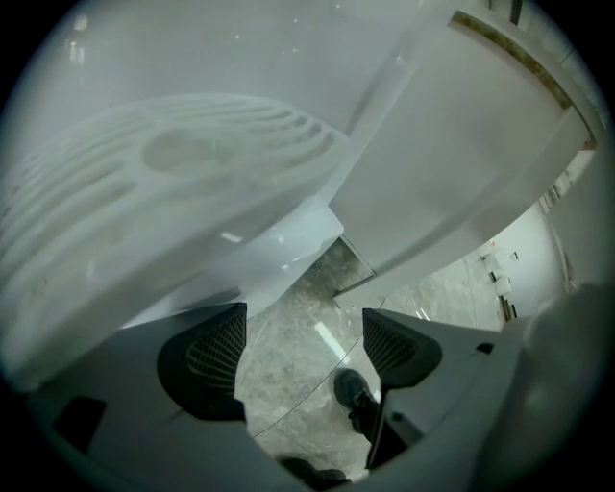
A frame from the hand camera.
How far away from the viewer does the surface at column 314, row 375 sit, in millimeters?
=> Around 342 mm.
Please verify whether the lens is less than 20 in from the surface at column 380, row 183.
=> Yes
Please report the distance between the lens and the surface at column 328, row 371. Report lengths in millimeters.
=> That's 359 mm.
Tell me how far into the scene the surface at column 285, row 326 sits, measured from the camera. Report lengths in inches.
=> Around 15.6 in.
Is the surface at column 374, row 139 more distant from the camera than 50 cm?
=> No
